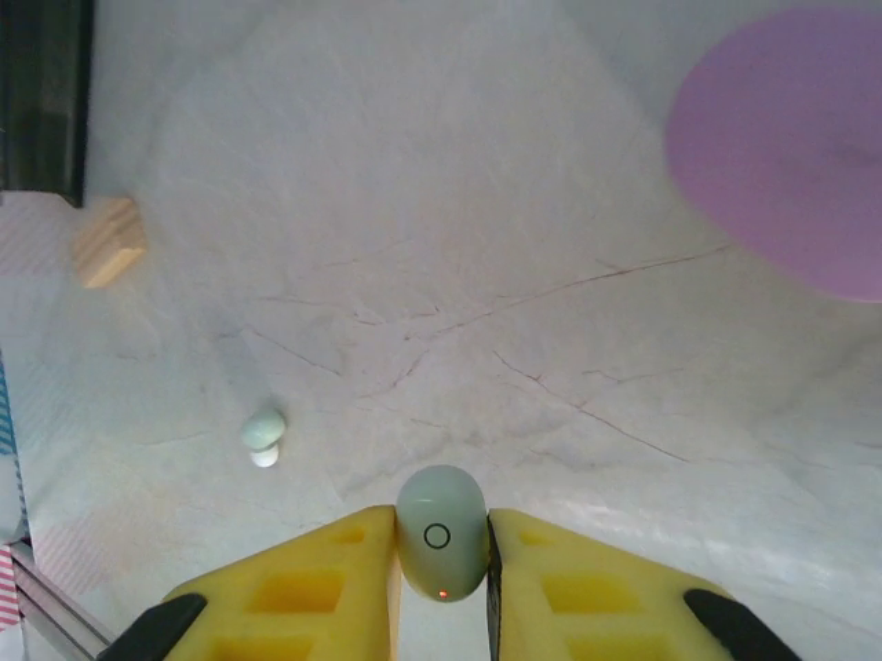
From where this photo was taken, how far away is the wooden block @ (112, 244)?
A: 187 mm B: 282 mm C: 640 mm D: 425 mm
B
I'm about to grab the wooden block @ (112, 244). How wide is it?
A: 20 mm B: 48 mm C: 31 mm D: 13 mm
C
